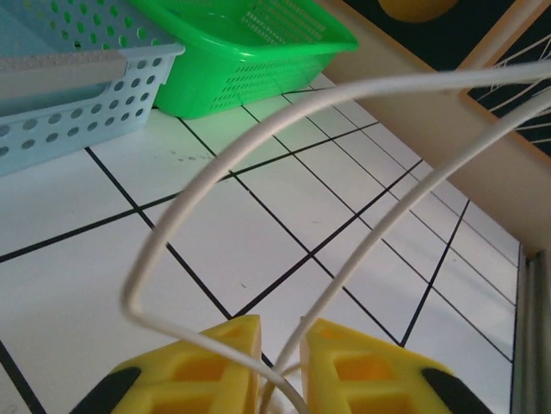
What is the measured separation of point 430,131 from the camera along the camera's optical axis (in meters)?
0.62

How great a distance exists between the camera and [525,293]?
430mm

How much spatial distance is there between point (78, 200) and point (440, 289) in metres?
0.33

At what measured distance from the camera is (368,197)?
402mm

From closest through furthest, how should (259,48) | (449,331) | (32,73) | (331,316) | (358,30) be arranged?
(32,73), (331,316), (259,48), (449,331), (358,30)

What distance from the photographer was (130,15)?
0.25 m

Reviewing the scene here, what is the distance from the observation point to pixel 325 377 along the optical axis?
6.2cm

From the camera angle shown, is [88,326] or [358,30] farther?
[358,30]

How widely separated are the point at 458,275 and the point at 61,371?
0.38m

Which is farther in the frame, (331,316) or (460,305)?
(460,305)

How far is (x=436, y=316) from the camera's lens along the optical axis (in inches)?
12.29

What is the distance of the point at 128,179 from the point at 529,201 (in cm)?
62.6

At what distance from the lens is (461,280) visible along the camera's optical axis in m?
0.37

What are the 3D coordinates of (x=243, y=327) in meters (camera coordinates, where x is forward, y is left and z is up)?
(0.082, 0.007, -0.028)

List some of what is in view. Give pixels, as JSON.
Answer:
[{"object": "white cable", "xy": [131, 291]}]

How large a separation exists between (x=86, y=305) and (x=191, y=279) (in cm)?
6.1

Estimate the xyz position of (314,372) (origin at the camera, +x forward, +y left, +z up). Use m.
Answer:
(0.065, -0.008, -0.031)

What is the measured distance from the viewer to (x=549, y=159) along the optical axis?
539mm
